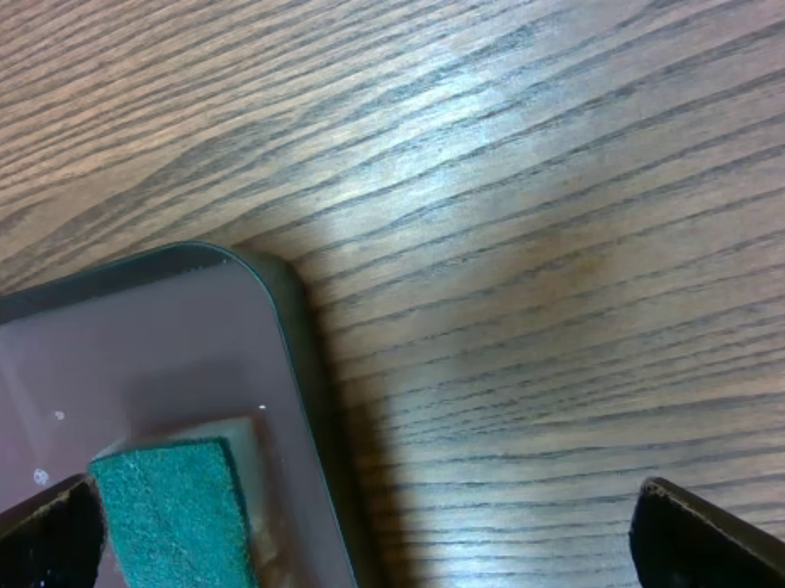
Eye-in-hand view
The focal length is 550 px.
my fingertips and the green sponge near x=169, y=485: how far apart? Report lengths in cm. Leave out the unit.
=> 10.9
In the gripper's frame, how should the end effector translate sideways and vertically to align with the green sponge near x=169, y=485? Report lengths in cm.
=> left by 6.4 / down by 5.7
